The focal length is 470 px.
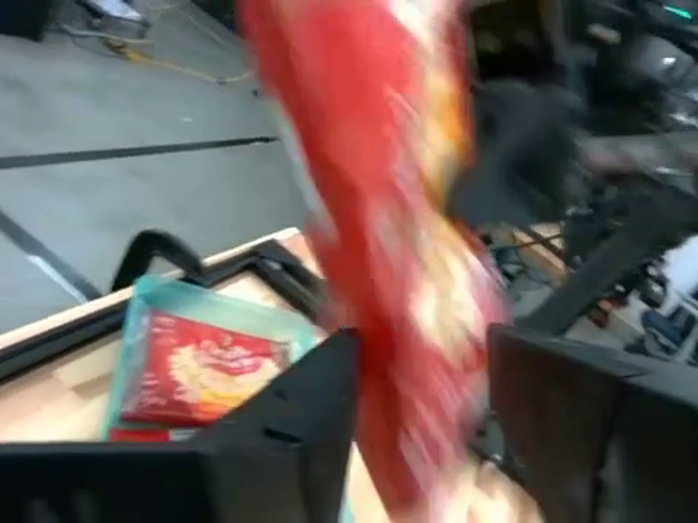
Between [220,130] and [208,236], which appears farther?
[220,130]

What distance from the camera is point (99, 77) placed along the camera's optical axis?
3.03m

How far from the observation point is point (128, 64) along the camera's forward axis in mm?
3477

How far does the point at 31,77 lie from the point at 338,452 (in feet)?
10.35

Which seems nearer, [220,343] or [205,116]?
[220,343]

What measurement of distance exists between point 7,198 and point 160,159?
3.098 ft

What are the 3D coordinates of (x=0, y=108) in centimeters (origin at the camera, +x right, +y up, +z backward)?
(-156.9, 69.2, -221.0)

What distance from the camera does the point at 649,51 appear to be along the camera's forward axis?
0.857 feet

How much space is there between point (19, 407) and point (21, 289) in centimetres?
136.0

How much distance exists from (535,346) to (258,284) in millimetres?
594

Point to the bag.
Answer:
(396, 276)

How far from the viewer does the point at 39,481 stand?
0.127 ft

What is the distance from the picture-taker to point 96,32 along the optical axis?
3387 millimetres

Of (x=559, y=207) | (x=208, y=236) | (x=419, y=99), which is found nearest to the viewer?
(x=419, y=99)

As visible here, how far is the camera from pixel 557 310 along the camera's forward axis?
53.2cm

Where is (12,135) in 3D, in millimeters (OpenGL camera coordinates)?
(-1444, 541, -2101)

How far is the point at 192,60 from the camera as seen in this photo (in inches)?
165.41

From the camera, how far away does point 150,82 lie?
3426 millimetres
